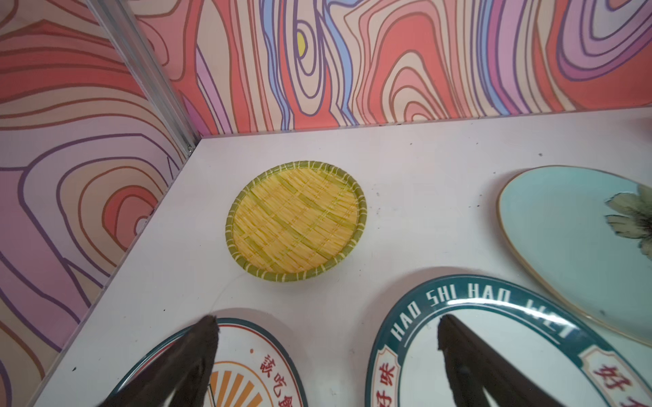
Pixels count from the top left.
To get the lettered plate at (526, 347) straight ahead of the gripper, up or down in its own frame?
Move down.
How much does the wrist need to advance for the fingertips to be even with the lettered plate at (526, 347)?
Around 60 mm to go.
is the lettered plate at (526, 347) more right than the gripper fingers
Yes.
